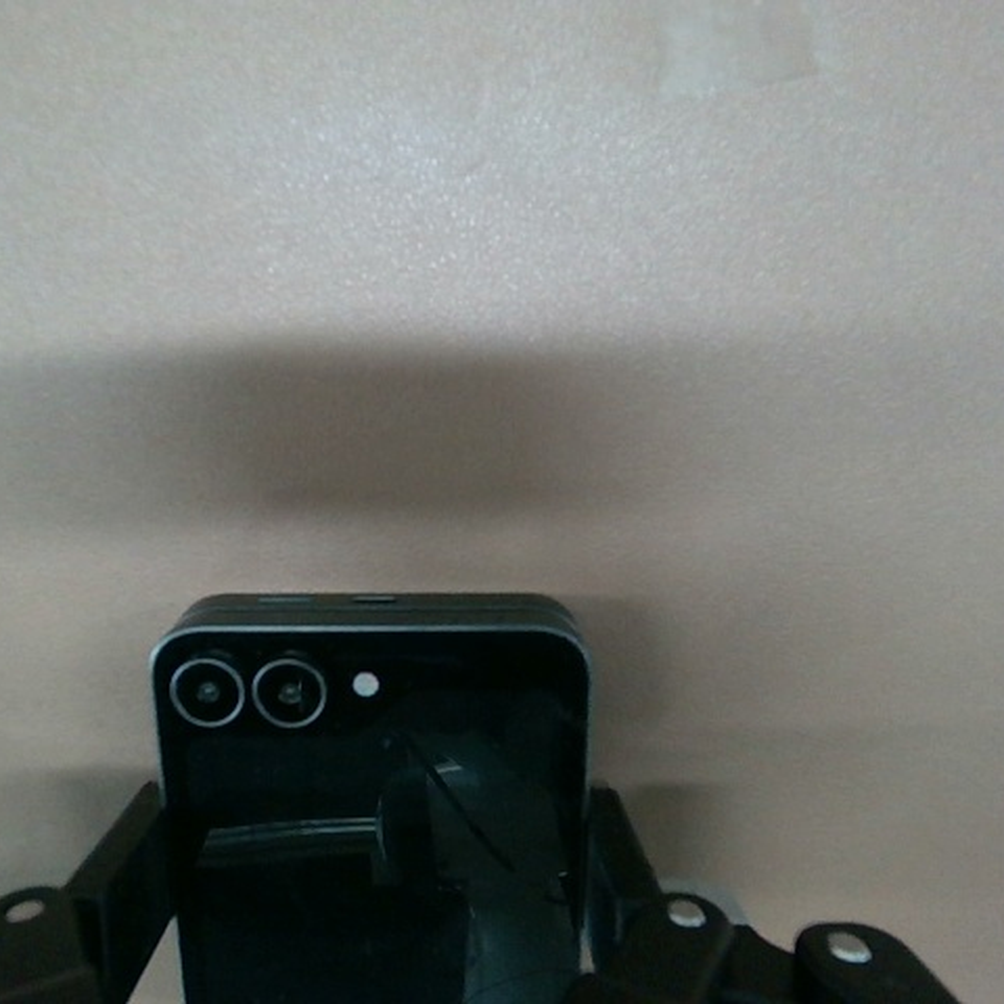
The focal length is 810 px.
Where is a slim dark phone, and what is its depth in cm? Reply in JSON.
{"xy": [375, 754], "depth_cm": 13.1}
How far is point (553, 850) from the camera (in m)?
0.134
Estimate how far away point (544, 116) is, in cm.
12.0
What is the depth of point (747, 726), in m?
0.144
